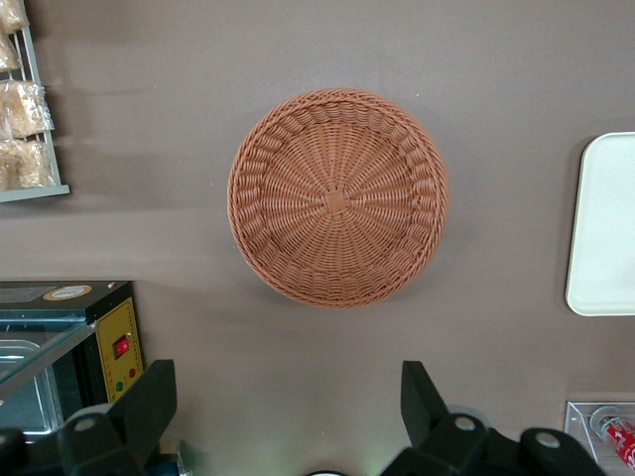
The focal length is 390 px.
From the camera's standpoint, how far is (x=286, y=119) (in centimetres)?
50.5

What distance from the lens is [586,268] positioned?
565 millimetres

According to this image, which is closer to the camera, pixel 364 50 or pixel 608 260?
pixel 364 50

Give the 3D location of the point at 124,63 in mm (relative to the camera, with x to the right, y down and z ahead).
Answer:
(-276, -253, 538)

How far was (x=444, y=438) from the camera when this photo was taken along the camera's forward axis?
9.8 cm

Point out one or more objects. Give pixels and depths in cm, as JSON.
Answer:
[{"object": "empty basket", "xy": [337, 198], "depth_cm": 55.3}]

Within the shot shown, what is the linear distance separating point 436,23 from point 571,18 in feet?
0.562

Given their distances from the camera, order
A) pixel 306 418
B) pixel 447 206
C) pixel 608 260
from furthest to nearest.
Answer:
pixel 306 418
pixel 608 260
pixel 447 206

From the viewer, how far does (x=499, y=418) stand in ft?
2.087

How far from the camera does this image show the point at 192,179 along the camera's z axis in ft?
1.875

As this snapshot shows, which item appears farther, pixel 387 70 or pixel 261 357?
pixel 261 357

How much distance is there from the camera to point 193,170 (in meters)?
0.568

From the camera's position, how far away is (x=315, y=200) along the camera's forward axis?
0.556 m

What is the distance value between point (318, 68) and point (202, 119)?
0.179m

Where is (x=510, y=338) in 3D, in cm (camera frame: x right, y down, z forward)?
(29.9, 15.0, 60.1)

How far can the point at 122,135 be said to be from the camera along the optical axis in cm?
56.2

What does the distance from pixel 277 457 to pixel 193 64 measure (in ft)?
2.148

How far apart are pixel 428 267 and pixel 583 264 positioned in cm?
22.6
